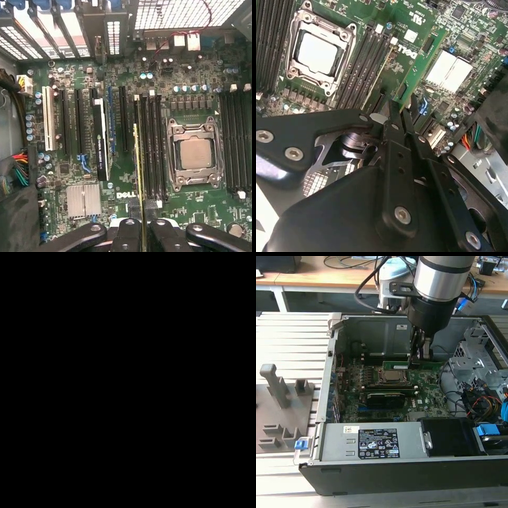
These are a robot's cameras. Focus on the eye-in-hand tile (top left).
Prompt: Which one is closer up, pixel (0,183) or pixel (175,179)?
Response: pixel (0,183)

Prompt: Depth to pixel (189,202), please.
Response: about 11.5 in

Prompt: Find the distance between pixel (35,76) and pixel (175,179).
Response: about 9.5 in

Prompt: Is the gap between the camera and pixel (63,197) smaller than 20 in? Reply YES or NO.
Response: YES

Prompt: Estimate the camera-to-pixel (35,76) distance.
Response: about 11.4 in

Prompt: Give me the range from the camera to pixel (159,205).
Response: about 10.7 in

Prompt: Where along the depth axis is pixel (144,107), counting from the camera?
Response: about 11.4 in

